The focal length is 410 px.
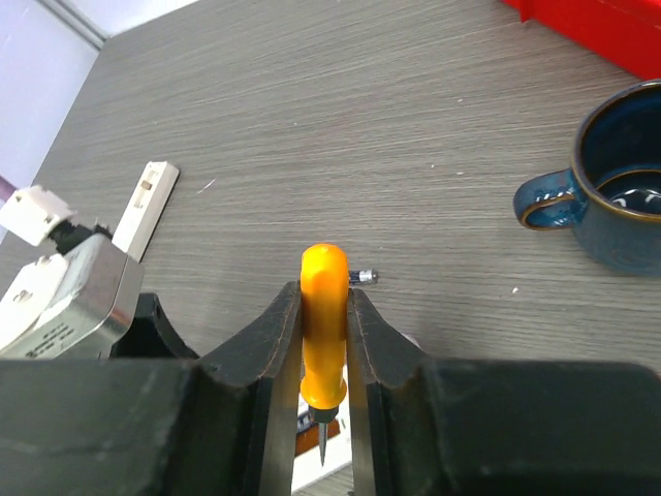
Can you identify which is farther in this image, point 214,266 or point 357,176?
point 214,266

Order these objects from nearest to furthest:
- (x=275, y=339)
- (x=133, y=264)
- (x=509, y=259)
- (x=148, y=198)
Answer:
(x=275, y=339)
(x=133, y=264)
(x=509, y=259)
(x=148, y=198)

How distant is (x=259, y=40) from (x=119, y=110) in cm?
26.0

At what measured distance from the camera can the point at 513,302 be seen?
0.760ft

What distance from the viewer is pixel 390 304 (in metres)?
0.268

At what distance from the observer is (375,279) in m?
0.277

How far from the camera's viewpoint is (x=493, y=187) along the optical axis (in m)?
0.264

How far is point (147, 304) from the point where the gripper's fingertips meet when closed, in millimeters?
114

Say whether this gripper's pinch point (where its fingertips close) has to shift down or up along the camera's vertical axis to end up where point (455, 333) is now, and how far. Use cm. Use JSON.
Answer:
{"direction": "down", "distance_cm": 3.3}

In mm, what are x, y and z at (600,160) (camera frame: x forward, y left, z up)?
(194, -130, 42)

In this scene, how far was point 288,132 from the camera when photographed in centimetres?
38.5

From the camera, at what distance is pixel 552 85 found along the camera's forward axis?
27.1 cm

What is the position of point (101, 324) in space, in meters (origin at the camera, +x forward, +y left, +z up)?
(0.135, 0.077, -0.026)

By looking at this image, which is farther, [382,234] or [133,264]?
[382,234]

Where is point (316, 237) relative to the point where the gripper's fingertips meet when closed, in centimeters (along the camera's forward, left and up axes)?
(17.0, 0.9, 2.6)

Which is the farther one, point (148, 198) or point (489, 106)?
point (148, 198)

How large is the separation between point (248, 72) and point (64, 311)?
0.398 m

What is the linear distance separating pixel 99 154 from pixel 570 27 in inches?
22.44

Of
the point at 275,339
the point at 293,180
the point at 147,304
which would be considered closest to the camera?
the point at 275,339

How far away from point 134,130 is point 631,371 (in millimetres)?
607

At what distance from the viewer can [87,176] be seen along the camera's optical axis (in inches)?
21.96

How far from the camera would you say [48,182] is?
61.3cm

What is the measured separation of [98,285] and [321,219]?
20.4cm

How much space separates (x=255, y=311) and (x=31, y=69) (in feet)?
2.248

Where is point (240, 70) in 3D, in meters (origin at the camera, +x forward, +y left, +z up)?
(0.469, 0.107, 0.206)

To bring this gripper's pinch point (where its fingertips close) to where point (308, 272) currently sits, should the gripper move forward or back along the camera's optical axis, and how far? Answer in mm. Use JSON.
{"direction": "back", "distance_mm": 22}

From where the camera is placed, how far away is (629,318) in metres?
0.202
